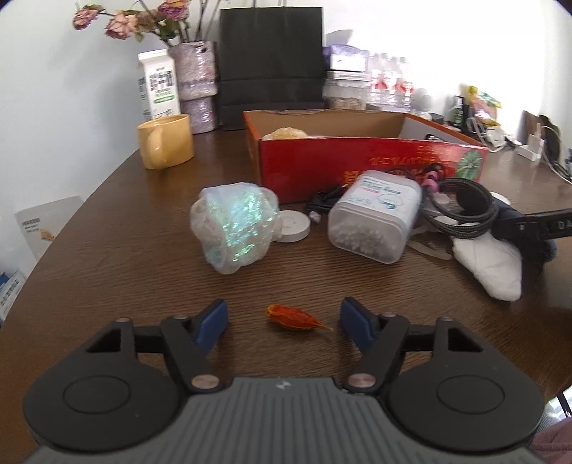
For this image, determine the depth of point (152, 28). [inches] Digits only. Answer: 16.3
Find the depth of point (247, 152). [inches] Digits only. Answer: 17.7
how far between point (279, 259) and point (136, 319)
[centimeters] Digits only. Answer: 11.9
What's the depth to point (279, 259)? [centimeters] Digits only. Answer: 21.1
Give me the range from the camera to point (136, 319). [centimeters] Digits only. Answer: 15.9
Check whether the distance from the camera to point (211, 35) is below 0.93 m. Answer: yes
